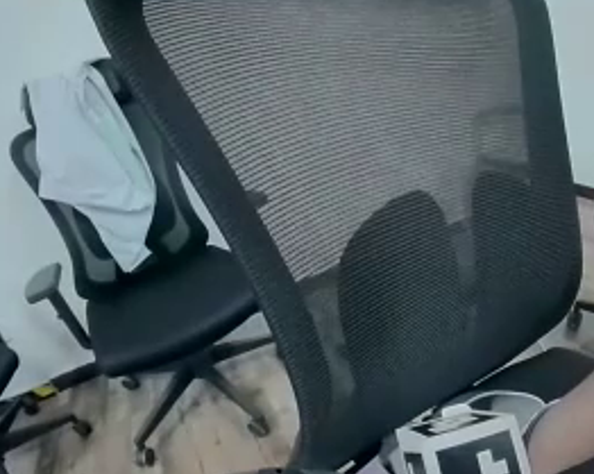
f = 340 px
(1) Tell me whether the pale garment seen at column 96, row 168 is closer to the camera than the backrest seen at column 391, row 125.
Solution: no
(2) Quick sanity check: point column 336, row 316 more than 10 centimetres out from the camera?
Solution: yes
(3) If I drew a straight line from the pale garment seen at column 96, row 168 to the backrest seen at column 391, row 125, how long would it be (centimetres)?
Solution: About 94.8 centimetres.
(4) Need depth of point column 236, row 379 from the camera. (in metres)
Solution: The depth is 1.134 metres.
